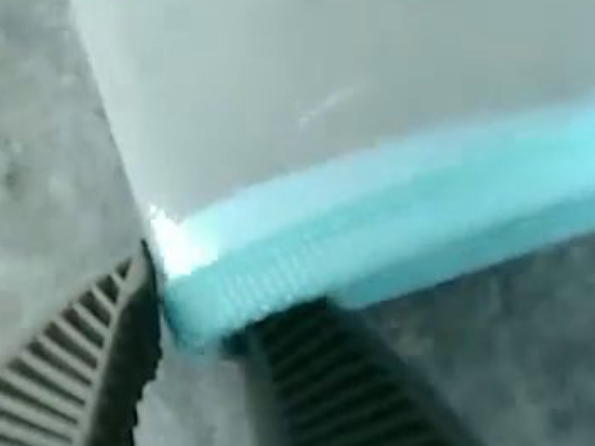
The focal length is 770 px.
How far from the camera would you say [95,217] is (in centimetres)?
15.3

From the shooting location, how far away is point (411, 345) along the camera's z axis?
14.3 centimetres

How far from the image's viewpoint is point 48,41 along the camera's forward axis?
15.6 centimetres

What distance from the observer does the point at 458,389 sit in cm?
14.2

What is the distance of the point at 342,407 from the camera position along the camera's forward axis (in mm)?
91

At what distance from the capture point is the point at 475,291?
5.60 inches

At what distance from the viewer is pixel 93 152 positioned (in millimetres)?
154

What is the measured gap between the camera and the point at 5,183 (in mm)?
155

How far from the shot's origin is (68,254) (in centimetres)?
15.2

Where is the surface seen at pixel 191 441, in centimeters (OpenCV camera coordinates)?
(-2.0, 4.1, 14.5)

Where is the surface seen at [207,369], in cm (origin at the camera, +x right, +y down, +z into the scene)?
(-1.7, 2.8, 14.6)

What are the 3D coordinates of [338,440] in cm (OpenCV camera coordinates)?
(0.4, 2.4, 8.7)

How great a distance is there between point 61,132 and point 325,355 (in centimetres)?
8.3
